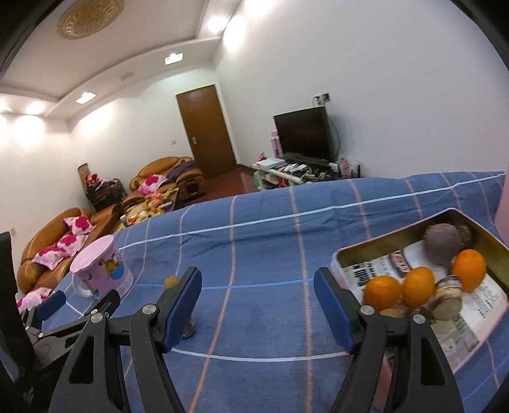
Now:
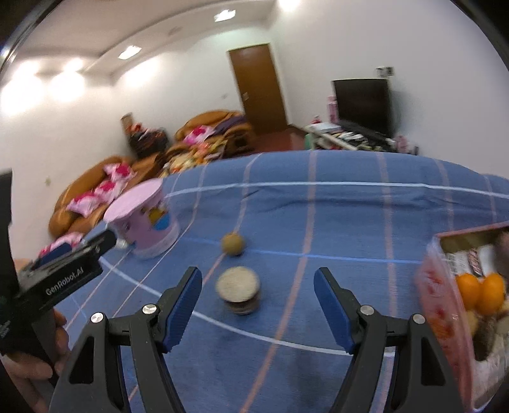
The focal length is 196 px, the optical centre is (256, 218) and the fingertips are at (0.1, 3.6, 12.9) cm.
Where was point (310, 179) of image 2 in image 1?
[230, 222]
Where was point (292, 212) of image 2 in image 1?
[219, 252]
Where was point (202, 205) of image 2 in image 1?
[149, 255]
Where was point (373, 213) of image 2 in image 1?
[287, 242]
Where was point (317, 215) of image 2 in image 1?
[238, 252]
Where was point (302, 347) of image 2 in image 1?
[230, 359]
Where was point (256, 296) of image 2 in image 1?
[193, 323]
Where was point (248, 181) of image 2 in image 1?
[181, 231]
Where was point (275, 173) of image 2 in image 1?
[203, 221]
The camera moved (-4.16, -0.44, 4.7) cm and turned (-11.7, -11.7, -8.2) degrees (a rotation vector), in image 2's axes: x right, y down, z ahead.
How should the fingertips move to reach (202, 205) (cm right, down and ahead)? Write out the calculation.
Match in image 1: (149, 255)
Lens distortion: too large to triangulate
Estimated depth ≈ 29.6 cm
Right of the camera ≈ -8.5 cm
Down from the camera ≈ -2.1 cm
From the fingertips = (right, down, depth) - fingertips = (-8.5, -2.1, 29.6) - (0.1, 3.6, 12.9) = (-8.6, -5.7, 16.7) cm
Between the fingers? no
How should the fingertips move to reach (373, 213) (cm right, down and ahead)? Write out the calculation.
Match in image 1: (287, 242)
Lens distortion: too large to triangulate
Estimated depth ≈ 18.6 cm
Right of the camera ≈ 12.8 cm
Down from the camera ≈ -0.6 cm
From the fingertips = (right, down, depth) - fingertips = (12.8, -0.6, 18.6) - (0.1, 3.6, 12.9) = (12.7, -4.2, 5.7) cm
Between the fingers? no
